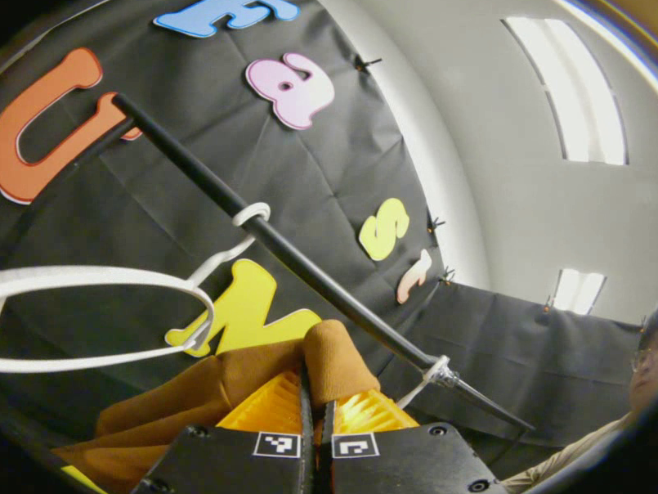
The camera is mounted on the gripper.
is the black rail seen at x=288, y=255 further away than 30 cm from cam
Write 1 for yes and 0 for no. 0
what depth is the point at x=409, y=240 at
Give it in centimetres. 90.7 cm
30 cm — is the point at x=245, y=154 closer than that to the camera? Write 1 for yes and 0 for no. 0
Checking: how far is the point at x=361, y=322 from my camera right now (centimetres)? 18.4 cm
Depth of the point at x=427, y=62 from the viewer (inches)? 47.8 in
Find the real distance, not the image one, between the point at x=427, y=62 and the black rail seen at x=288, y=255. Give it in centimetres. 185.2 cm
